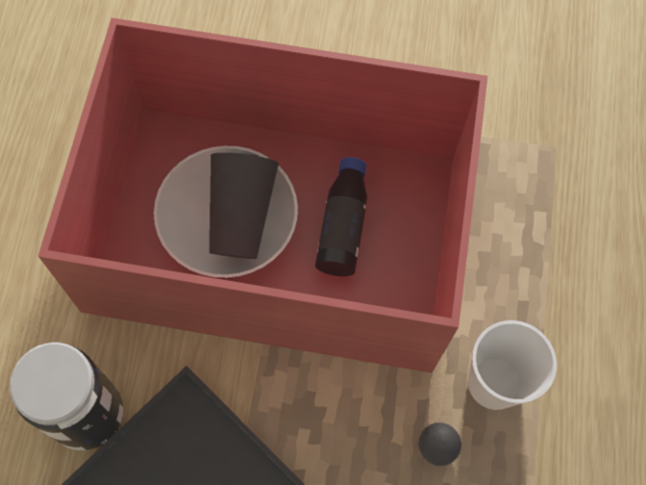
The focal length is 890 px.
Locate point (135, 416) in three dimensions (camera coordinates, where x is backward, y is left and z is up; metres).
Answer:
(-0.907, 0.191, -0.176)

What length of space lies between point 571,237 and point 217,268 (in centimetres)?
39.5

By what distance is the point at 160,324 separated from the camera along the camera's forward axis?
0.948 metres

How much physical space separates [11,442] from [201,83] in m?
0.424

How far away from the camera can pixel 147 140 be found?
3.386 feet

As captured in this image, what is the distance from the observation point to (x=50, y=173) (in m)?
1.017

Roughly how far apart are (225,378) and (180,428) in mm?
69

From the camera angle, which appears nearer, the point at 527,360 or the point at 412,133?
the point at 527,360

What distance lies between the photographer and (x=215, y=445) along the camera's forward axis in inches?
35.65

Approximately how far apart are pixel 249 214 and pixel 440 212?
0.224m

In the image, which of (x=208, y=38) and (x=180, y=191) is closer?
(x=208, y=38)

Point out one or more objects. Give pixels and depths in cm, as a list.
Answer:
- cup (239, 202): 92.2 cm
- jar (66, 396): 78.0 cm
- ball (439, 444): 87.2 cm

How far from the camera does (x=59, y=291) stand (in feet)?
3.166

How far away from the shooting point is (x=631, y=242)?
1002mm

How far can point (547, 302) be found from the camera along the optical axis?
38.33 inches

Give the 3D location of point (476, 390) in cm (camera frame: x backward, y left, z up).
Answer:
(-89.0, -15.2, -14.7)

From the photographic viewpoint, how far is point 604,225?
3.310ft
